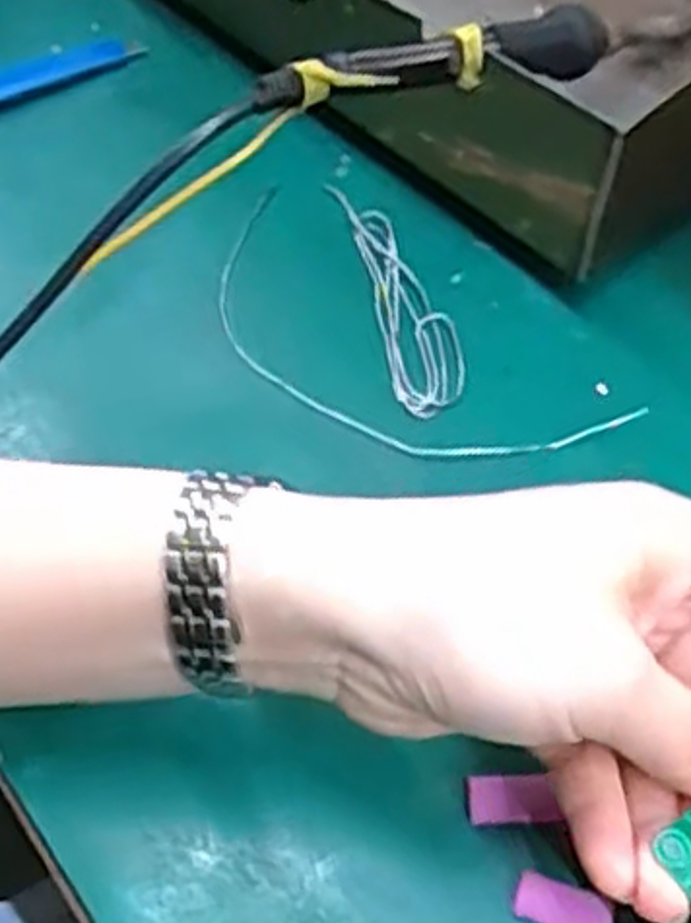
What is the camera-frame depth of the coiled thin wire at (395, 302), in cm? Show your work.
Edge pixels: (339, 186), (413, 419)
Physical size parallel to the image plane ≈ 8.4 cm
Size in the image = √((413 - 339)² + (419 - 186)²) = 244 px
Focal length ≈ 1200 px
Depth = focal length · physical size / size in the image = 1200 · 8.4 / 244 = 41.3 cm
